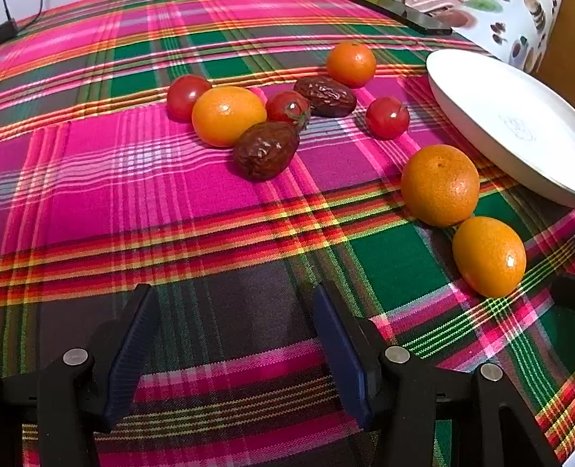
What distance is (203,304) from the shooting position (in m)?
0.124

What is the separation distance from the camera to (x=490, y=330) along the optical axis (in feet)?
0.412

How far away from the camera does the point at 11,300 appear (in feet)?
0.360

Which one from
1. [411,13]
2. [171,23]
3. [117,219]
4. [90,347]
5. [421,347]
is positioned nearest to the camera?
[90,347]

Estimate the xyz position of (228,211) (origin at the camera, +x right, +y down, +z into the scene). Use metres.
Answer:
(-0.027, -0.010, 0.152)

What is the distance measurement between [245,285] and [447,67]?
254 millimetres

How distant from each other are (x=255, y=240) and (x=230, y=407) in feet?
0.231

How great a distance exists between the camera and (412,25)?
35.7cm

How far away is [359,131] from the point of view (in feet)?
0.655

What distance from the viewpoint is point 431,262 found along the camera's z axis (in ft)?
0.476

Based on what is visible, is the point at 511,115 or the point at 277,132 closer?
the point at 277,132

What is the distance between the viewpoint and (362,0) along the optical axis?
401 millimetres

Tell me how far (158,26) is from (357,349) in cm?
37.3

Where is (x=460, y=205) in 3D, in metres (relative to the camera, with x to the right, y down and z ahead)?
(0.080, -0.011, 0.140)

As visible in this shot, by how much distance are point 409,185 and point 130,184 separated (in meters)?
0.137

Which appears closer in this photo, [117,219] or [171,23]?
[117,219]

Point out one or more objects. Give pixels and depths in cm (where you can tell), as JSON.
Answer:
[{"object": "phone", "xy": [404, 12], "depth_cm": 38.1}, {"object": "empty white plate", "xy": [524, 126]}, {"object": "cable", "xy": [7, 3]}]

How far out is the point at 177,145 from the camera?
0.584 ft
